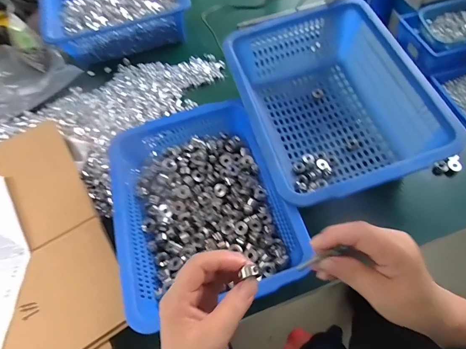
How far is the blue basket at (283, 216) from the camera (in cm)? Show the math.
Edge pixels: (195, 108), (260, 296)
True size ≈ 30.1 cm
Size in the image = √((260 − 195)² + (296 − 108)²) = 199 px
Focal length ≈ 310 px
Depth = focal length × true size / size in the image = 310 × 30.1 / 199 = 46.9 cm
